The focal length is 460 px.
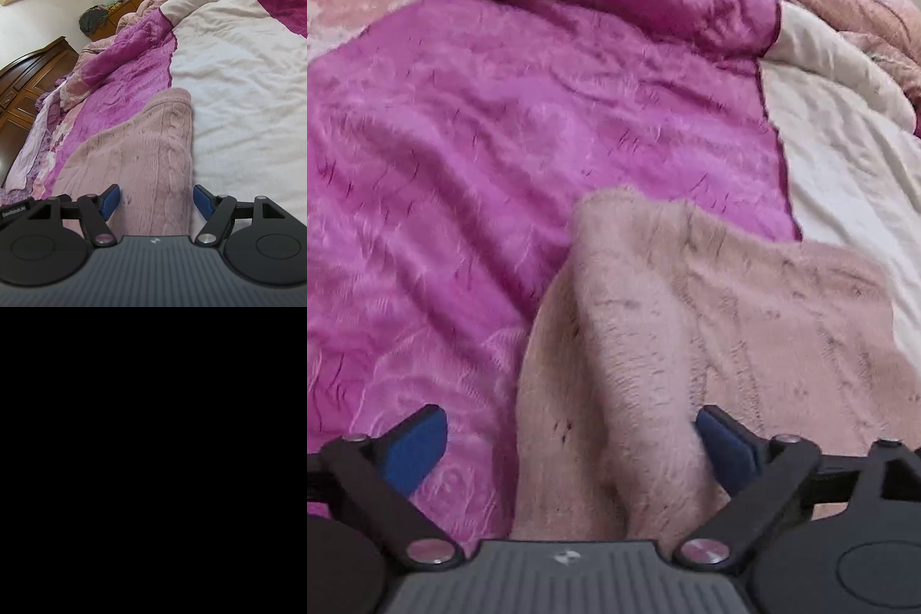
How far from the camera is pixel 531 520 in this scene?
13.8cm

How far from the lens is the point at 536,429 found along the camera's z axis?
15.6cm

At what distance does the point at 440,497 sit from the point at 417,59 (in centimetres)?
34.4

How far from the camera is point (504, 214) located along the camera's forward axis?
0.235 m

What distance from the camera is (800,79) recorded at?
532 millimetres

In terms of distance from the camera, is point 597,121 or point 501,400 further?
point 597,121

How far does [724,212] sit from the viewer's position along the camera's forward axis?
329 millimetres

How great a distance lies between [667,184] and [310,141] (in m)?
0.242

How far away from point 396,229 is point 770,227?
26.6 centimetres

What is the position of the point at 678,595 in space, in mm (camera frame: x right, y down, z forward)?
(9, 37, 52)

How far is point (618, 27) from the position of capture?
45.3cm

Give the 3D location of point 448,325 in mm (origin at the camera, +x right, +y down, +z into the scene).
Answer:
(-71, 8, 192)

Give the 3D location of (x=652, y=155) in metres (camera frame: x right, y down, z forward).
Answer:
(0.031, -0.115, 0.341)

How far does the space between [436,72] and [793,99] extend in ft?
1.412

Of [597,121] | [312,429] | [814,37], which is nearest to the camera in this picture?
[312,429]

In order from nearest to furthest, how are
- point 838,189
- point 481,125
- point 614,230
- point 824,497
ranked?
point 824,497
point 614,230
point 481,125
point 838,189

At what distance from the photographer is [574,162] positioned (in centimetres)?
28.8

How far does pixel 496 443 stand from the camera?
170mm

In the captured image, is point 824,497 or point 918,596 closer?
point 918,596

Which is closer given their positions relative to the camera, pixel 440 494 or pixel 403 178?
pixel 440 494

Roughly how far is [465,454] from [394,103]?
25.4 cm

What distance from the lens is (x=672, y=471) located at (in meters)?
0.130
